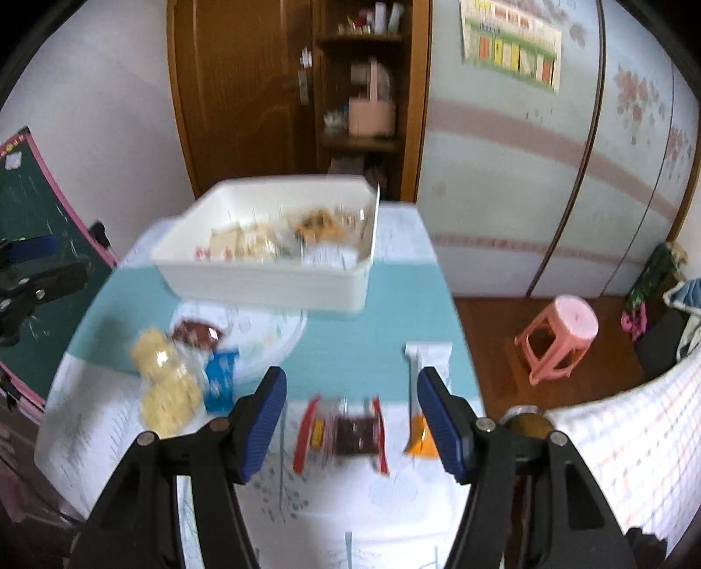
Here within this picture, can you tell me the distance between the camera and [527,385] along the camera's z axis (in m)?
0.94

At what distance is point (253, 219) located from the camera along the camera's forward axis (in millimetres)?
503

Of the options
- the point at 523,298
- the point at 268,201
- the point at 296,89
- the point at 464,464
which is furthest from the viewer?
the point at 523,298

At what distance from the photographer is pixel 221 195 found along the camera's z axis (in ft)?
1.48

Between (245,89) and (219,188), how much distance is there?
114.8cm

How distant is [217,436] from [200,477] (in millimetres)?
18

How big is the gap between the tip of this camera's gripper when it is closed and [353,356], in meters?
0.17

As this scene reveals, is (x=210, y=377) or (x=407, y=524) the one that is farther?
(x=210, y=377)

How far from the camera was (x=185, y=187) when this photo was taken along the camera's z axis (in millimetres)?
1359

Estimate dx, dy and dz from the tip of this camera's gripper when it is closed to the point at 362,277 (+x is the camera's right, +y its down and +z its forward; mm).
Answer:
(11, -62, 153)

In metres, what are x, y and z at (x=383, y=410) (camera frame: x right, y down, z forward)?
(0.033, 0.111, 0.254)

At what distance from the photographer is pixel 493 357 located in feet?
3.44

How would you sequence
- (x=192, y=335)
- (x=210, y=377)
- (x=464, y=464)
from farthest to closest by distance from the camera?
(x=192, y=335), (x=210, y=377), (x=464, y=464)

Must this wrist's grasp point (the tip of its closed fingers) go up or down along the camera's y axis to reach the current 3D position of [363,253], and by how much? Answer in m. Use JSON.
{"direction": "up", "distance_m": 0.101}

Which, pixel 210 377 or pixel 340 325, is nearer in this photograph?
pixel 210 377

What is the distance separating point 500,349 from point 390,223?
0.91m

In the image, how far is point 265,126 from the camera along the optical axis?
1212 mm

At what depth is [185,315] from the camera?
0.34 m

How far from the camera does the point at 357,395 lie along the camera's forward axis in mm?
266

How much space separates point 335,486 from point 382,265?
31.1 cm

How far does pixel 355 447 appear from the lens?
21.2 cm

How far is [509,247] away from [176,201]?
183.1cm

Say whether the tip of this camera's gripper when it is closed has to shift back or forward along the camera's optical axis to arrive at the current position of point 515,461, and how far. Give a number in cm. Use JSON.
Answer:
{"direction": "back", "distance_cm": 7.4}

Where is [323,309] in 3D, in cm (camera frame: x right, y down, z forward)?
(-3.4, 1.0, 32.6)

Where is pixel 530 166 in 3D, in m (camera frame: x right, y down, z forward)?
(0.686, -0.516, 0.757)

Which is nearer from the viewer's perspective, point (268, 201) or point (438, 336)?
point (438, 336)

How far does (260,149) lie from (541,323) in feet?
5.57
